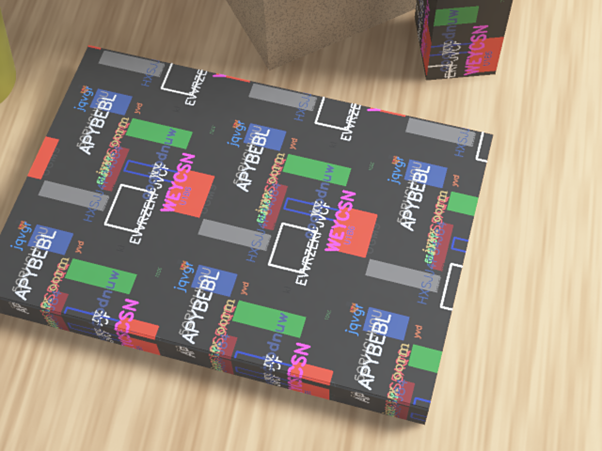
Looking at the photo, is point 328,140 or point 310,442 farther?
point 328,140

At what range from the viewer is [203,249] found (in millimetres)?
518

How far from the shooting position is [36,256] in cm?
51.8

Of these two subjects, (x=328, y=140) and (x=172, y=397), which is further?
(x=328, y=140)

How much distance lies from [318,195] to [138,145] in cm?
9.7

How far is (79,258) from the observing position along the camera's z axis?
51.7 cm

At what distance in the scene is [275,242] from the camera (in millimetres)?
519

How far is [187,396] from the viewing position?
1.657 feet

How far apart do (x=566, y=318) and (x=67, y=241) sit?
0.813ft

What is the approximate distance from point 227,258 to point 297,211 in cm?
4.3

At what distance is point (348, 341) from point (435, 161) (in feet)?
0.355

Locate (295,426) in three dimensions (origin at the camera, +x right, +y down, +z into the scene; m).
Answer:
(-0.002, 0.094, 0.497)

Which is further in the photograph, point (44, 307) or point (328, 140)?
point (328, 140)

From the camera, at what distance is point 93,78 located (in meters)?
0.567

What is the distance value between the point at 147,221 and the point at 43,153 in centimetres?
6.9

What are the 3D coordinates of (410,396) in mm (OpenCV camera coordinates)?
(50, 77, 480)

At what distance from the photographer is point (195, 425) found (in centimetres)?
49.8

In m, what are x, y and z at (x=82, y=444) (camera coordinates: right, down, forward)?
(-0.102, 0.102, 0.495)

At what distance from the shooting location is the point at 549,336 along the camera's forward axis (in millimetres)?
516

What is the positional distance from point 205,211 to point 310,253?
57mm

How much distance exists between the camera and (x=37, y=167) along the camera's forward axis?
542 mm
